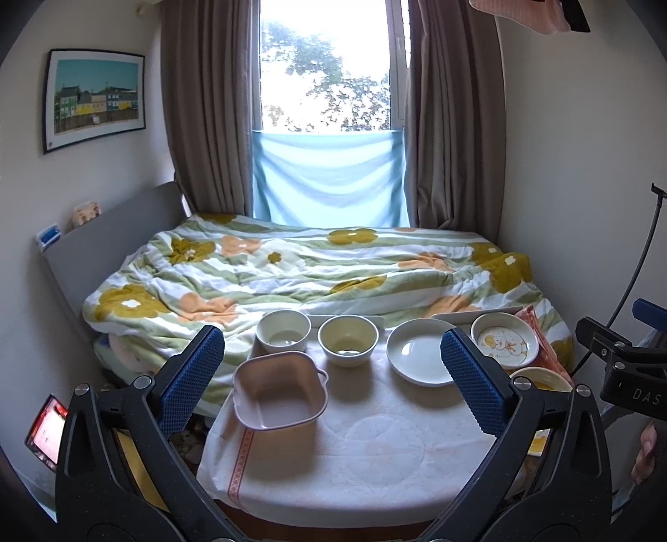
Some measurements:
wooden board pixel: No wooden board in view
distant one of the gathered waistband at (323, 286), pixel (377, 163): No gathered waistband in this image
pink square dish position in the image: (280, 390)
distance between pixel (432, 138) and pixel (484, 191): 0.46 m
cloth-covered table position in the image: (354, 450)
